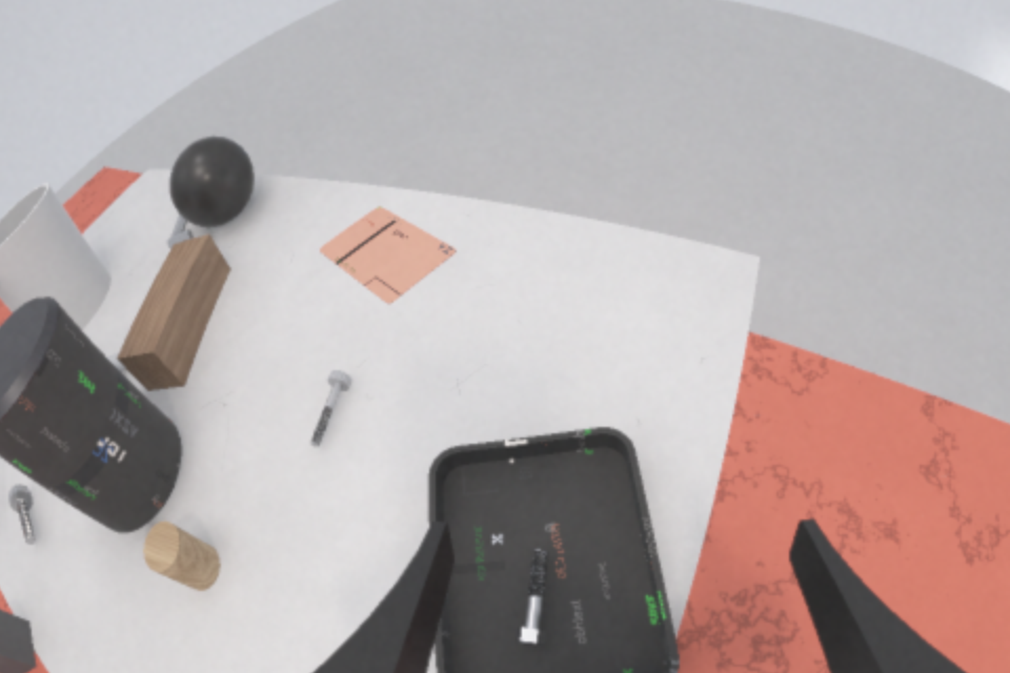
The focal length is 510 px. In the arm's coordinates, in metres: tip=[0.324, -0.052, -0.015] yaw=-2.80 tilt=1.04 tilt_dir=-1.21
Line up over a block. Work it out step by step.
Block: pixel (175, 314)
Spot straight below the gripper: (614, 604)
Gap right in the image: about -0.252 m
Gap up in the image: about 0.128 m
Image right, in the arm's axes = (cos(yaw), sin(yaw)) = (cos(-2.80), sin(-2.80)) = (-0.942, -0.335)
Image up, in the arm's axes = (-sin(yaw), cos(yaw)) = (0.335, -0.942)
Move = gap right * image right + gap up * image up = -0.252 * (-0.942, -0.335) + 0.128 * (0.335, -0.942) = (0.280, -0.036) m
New position = tip + move = (0.324, -0.052) + (0.280, -0.036) = (0.604, -0.088) m
Distance to move = sqrt(0.280^2 + (-0.036)^2) = 0.282 m
Already lined up (within 0.02 m)? 0.282 >= 0.02, so no
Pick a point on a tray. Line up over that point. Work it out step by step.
Tray: pixel (583, 573)
Spot straight below the gripper: (614, 604)
Gap right in the image: about -0.011 m
Gap up in the image: about 0.013 m
Image right, in the arm's axes = (cos(yaw), sin(yaw)) = (cos(-2.80), sin(-2.80)) = (-0.942, -0.335)
Image up, in the arm's axes = (-sin(yaw), cos(yaw)) = (0.335, -0.942)
Move = gap right * image right + gap up * image up = -0.011 * (-0.942, -0.335) + 0.013 * (0.335, -0.942) = (0.015, -0.009) m
New position = tip + move = (0.324, -0.052) + (0.015, -0.009) = (0.339, -0.061) m
Distance to move = sqrt(0.015^2 + (-0.009)^2) = 0.017 m
Already lined up (within 0.02 m)? 0.017 < 0.02, so yes
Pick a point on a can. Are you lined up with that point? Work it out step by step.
Can: pixel (72, 419)
Spot straight below the gripper: (614, 604)
Gap right in the image: about -0.221 m
Gap up in the image: about 0.028 m
Image right, in the arm's axes = (cos(yaw), sin(yaw)) = (cos(-2.80), sin(-2.80)) = (-0.942, -0.335)
Image up, in the arm's axes = (-sin(yaw), cos(yaw)) = (0.335, -0.942)
Move = gap right * image right + gap up * image up = -0.221 * (-0.942, -0.335) + 0.028 * (0.335, -0.942) = (0.218, 0.048) m
New position = tip + move = (0.324, -0.052) + (0.218, 0.048) = (0.542, -0.004) m
Distance to move = sqrt(0.218^2 + 0.048^2) = 0.223 m
Lined up (within 0.02 m)? 0.223 >= 0.02, so no
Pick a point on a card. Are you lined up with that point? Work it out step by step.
Card: pixel (386, 253)
Spot straight below the gripper: (614, 604)
Gap right in the image: about -0.134 m
Gap up in the image: about 0.196 m
Image right, in the arm's axes = (cos(yaw), sin(yaw)) = (cos(-2.80), sin(-2.80)) = (-0.942, -0.335)
Image up, in the arm's axes = (-sin(yaw), cos(yaw)) = (0.335, -0.942)
Move = gap right * image right + gap up * image up = -0.134 * (-0.942, -0.335) + 0.196 * (0.335, -0.942) = (0.192, -0.140) m
New position = tip + move = (0.324, -0.052) + (0.192, -0.140) = (0.516, -0.192) m
Distance to move = sqrt(0.192^2 + (-0.140)^2) = 0.238 m
Lined up (within 0.02 m)? 0.238 >= 0.02, so no
